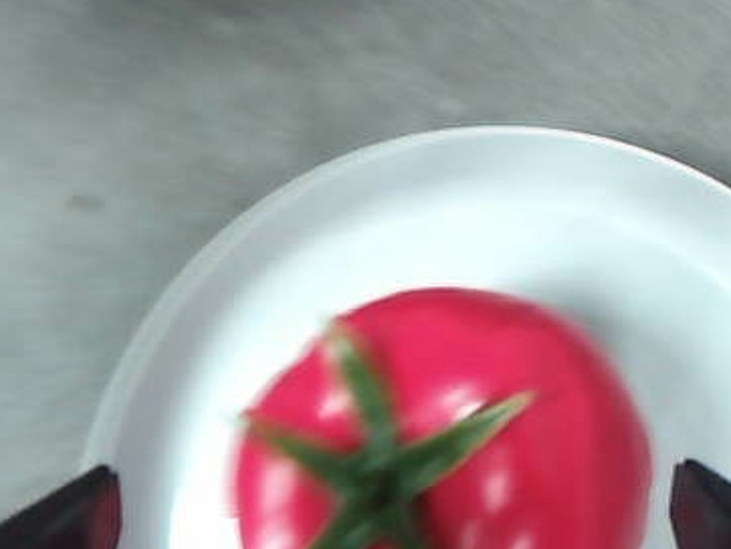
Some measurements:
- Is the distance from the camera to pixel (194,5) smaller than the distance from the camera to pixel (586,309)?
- No.
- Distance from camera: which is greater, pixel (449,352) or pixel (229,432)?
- Pixel (229,432).
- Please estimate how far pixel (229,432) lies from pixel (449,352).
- 9 cm.
